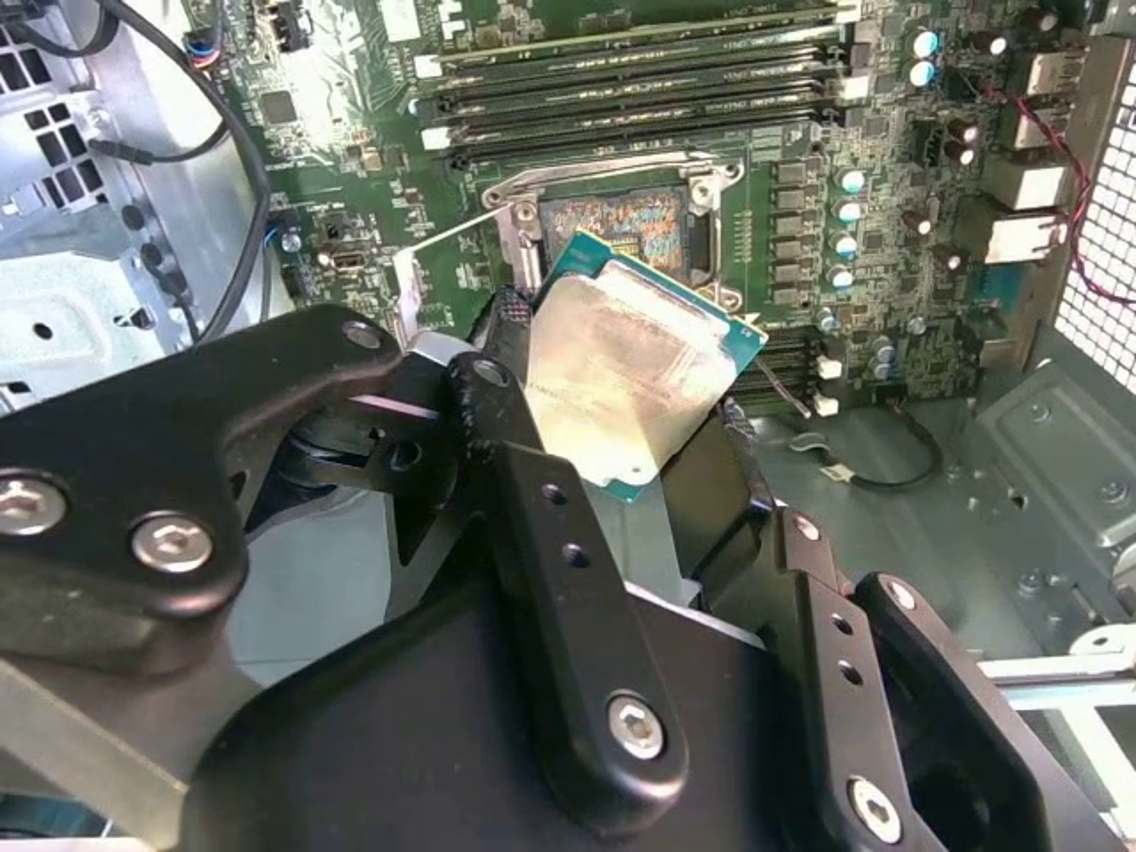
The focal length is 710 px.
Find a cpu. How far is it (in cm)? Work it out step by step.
Position in the image: (632, 373)
Edge pixels: (532, 322), (703, 422)
Size in the image = √((703 - 532)² + (422 - 322)²) = 198 px
Actual size ≈ 4.1 cm
Depth = focal length × actual size / size in the image = 710 × 4.1 / 198 = 14.7 cm
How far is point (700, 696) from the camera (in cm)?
8.0
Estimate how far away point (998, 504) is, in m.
0.27
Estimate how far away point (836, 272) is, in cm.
29.0
